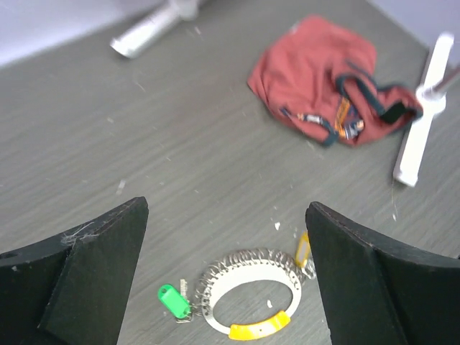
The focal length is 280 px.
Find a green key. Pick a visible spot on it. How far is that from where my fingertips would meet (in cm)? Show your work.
Where the fingertips would meet: pixel (225, 205), depth: about 14.9 cm
Green key: pixel (169, 296), depth: about 35.7 cm
Forward = object depth - fingertip depth = 35.7 - 14.9 = 20.8 cm
Right of the fingertips: about -7.5 cm
Down from the fingertips: about 14.0 cm
Distance = sqrt(forward^2 + right^2 + down^2) = sqrt(20.8^2 + (-7.5)^2 + 14.0^2) = 26.2 cm
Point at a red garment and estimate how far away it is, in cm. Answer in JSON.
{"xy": [312, 78], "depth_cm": 48.9}
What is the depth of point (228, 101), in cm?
49.7
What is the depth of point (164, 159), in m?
0.444
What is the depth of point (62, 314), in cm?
7.6
